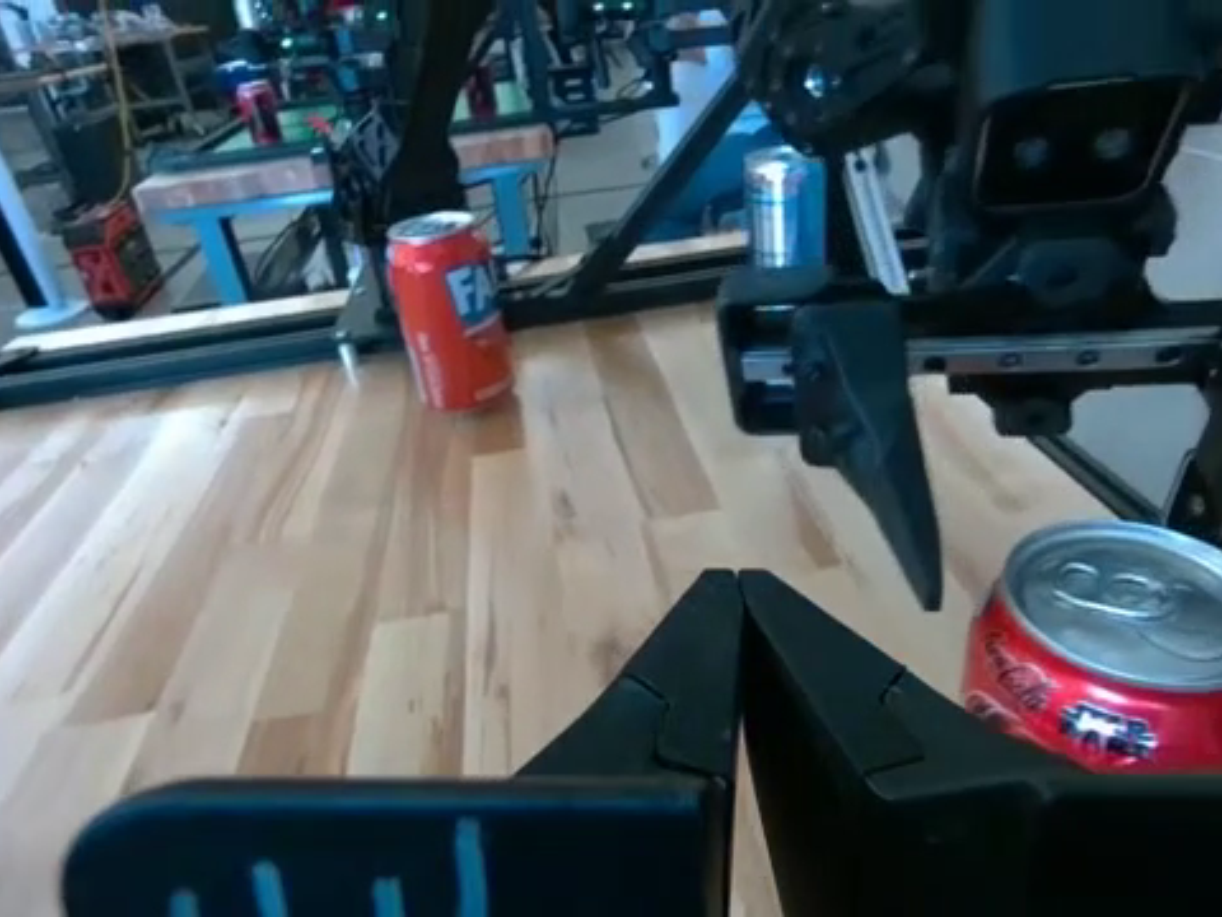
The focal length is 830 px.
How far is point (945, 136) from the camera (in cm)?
28.3
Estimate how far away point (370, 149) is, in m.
0.579
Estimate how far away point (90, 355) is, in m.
0.688
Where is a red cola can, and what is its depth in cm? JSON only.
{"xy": [1126, 648], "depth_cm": 16.4}
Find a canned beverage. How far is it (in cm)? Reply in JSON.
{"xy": [441, 266], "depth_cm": 50.7}
